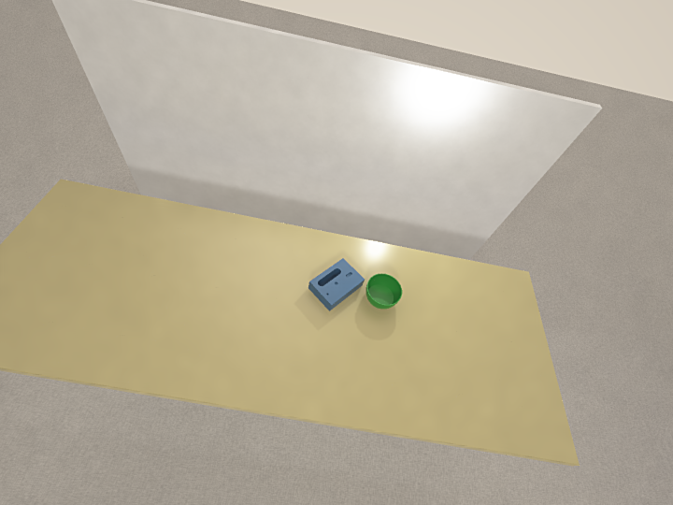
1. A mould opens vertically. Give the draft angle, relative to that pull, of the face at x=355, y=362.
90°
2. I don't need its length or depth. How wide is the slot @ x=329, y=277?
21 millimeters
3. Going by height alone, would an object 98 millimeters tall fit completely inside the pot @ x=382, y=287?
nope
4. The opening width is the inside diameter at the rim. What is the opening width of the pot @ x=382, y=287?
100 millimeters
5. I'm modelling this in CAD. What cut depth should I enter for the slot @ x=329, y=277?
34 millimeters
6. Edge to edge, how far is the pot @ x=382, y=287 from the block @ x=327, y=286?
12 millimeters
